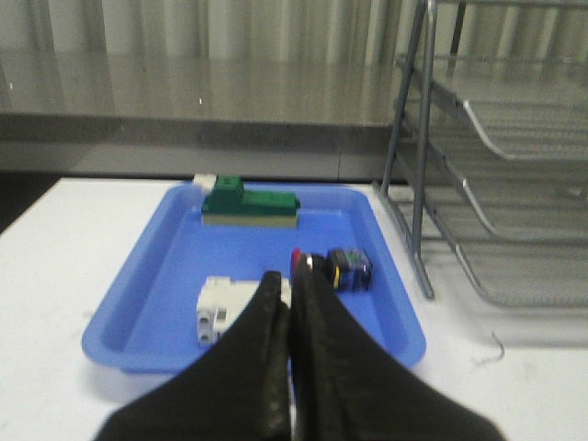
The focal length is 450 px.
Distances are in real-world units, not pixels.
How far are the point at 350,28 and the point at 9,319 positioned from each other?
3.673 ft

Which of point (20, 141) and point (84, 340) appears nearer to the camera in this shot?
point (84, 340)

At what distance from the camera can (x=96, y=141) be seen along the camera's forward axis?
0.67m

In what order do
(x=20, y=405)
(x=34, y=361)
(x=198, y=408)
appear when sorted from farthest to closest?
(x=34, y=361)
(x=20, y=405)
(x=198, y=408)

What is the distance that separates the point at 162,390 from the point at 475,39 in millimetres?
1422

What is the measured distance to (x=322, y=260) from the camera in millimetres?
444

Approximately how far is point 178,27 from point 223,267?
2.977 feet

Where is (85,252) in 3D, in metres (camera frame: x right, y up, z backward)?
(-0.229, -0.057, -0.498)

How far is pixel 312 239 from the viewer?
0.54 m

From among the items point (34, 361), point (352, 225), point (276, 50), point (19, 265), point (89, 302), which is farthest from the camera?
point (276, 50)

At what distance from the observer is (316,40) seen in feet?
4.15

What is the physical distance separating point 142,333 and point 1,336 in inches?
4.52

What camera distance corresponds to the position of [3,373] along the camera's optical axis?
1.115ft

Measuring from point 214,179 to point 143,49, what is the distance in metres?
0.80

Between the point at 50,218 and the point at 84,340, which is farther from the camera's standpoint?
the point at 50,218

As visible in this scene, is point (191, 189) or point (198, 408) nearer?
point (198, 408)

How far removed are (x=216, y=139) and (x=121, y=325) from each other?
1.170 ft

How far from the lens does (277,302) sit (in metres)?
0.11

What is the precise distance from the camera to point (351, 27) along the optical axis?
49.65 inches

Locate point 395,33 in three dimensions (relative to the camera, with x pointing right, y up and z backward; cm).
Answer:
(28.4, 46.9, -127.6)

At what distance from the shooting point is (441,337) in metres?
0.40

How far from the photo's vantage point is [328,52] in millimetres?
1269

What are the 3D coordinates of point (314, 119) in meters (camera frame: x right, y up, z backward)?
(0.030, 0.121, -0.677)
